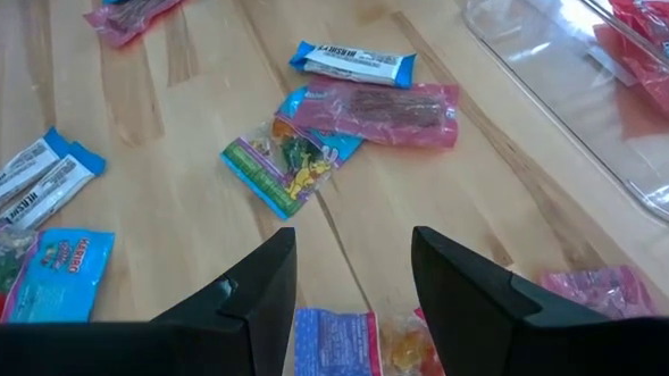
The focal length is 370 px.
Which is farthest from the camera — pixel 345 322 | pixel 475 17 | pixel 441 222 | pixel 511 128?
pixel 475 17

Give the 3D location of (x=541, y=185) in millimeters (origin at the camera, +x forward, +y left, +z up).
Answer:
(231, -129, 1)

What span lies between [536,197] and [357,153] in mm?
116

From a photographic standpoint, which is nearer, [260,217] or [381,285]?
[381,285]

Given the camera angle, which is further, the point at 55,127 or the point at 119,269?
the point at 55,127

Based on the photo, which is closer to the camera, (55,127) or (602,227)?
(602,227)

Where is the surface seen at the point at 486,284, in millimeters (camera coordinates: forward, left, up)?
(72, -29, -19)

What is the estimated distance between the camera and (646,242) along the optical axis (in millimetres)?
209

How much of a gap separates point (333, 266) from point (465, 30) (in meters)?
0.22

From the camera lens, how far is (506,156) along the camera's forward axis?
9.58 inches

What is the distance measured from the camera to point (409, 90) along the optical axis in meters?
0.27

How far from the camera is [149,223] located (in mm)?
251

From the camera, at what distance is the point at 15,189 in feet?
0.87

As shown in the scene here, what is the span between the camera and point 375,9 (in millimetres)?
321

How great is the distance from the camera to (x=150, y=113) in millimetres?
296

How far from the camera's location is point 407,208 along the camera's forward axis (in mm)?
235

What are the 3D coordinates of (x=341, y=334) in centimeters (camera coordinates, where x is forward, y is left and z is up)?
(19.7, -0.4, -7.8)

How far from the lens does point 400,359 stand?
0.641 feet

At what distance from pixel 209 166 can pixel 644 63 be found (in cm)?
31.1

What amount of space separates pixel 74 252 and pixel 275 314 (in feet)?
0.73

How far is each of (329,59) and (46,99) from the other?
254 millimetres

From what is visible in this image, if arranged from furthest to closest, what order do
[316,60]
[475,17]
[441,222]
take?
1. [475,17]
2. [316,60]
3. [441,222]

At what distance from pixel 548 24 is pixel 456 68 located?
3.38 inches
